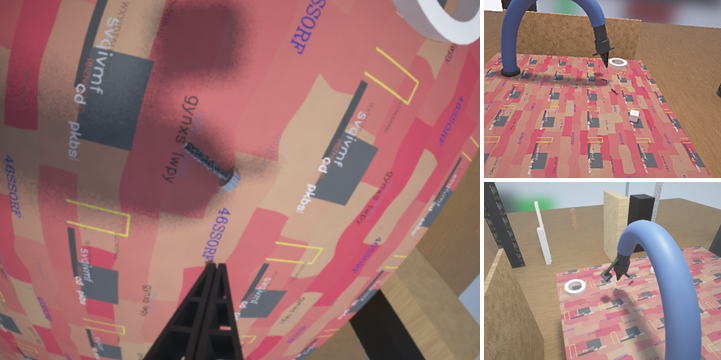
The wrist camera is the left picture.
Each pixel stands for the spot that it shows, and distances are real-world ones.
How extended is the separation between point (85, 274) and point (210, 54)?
0.674 ft

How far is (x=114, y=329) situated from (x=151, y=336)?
4.6cm

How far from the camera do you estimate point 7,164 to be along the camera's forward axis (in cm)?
12.8

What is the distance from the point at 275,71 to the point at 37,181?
0.576 feet

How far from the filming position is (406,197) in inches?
8.17

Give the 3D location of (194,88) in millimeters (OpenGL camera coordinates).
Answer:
(-26, 51, -134)

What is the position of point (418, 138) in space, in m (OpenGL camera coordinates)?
(0.151, 0.037, -0.175)

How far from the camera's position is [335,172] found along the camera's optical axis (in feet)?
0.584

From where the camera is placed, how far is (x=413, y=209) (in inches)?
8.64

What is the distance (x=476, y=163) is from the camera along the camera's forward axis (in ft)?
3.825

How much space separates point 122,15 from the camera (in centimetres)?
10.6

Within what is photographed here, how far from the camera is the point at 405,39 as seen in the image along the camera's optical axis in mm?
132

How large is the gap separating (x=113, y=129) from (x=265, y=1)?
0.369 ft

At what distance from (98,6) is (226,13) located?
71 millimetres

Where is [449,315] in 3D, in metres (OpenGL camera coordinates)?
(1.012, -0.659, -0.800)

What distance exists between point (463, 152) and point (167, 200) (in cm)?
29.1

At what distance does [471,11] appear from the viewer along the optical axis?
10.4 cm

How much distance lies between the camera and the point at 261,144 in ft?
0.516
